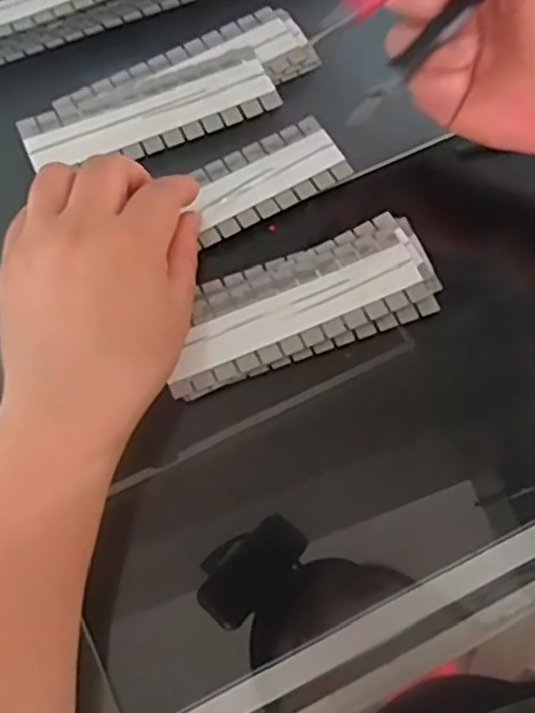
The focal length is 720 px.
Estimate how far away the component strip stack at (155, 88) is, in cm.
36.3
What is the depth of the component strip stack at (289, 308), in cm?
33.0
